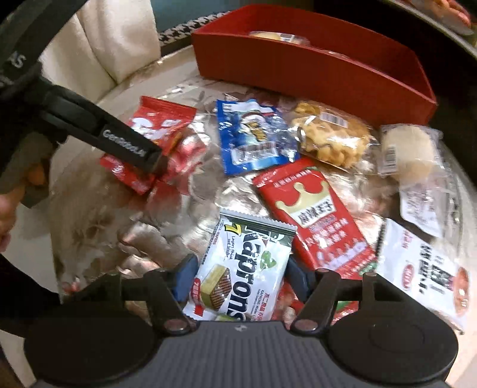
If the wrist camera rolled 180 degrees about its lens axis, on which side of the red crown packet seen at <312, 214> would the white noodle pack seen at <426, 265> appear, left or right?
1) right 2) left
2)
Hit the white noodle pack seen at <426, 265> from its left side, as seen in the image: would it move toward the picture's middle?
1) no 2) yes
1)
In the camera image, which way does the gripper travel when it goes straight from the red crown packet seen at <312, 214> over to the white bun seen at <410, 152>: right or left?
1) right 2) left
1)
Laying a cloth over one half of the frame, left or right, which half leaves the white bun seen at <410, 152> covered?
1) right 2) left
1)
